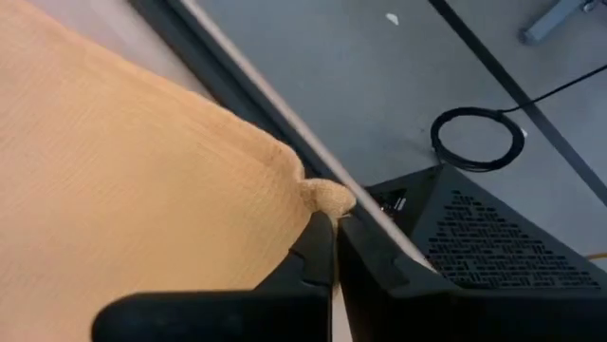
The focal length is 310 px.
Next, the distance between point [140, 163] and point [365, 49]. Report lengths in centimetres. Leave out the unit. 107.7
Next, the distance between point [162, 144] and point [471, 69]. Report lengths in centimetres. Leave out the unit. 129.9
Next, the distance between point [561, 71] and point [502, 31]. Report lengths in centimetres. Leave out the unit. 30.7
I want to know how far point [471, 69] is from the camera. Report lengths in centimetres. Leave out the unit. 117.6
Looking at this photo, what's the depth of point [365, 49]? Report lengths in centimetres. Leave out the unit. 109.7
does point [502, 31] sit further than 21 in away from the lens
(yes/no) Yes.
